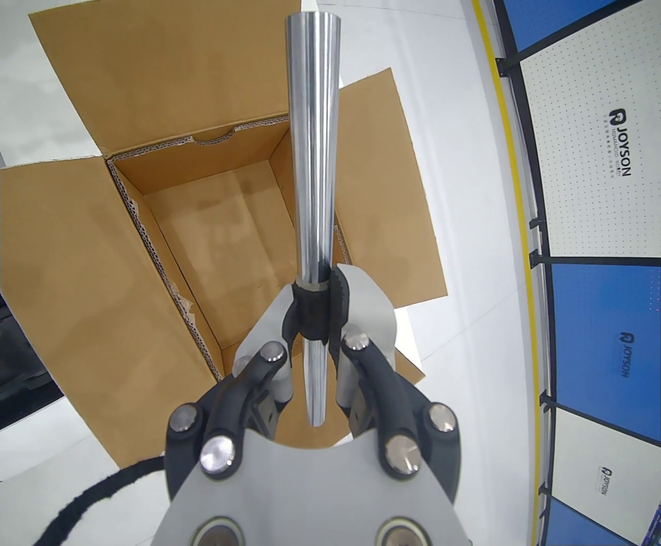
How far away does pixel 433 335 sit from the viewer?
155.2 centimetres

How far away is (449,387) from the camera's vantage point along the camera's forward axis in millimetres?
1661

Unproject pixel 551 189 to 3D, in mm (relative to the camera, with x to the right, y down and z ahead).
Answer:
(1693, -649, 1668)

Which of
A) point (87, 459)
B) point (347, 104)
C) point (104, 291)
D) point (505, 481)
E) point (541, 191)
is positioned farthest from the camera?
point (505, 481)

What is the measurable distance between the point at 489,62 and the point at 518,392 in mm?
2579

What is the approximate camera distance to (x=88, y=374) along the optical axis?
8.73 inches

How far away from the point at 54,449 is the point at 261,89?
2.079 ft

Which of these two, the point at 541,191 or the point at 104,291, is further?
the point at 541,191

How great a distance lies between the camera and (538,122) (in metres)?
1.573

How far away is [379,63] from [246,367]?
1668 millimetres

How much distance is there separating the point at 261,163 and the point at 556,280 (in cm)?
243.0

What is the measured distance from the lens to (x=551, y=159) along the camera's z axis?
1599mm

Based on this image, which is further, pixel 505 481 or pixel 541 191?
pixel 505 481

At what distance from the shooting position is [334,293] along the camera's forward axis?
0.112 m

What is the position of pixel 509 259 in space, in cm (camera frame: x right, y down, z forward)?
(144.4, -14.1, 180.7)

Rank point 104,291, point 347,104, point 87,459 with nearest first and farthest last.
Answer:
point 104,291 → point 347,104 → point 87,459

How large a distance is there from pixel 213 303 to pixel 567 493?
395.4cm

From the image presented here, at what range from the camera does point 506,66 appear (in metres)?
1.588

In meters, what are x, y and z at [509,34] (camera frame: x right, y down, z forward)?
(1.334, -1.698, 1.483)

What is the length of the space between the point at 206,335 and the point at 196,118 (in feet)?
0.903

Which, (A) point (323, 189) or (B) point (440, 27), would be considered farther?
(B) point (440, 27)

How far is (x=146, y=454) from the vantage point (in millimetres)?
248

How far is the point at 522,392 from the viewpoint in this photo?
2.060 metres
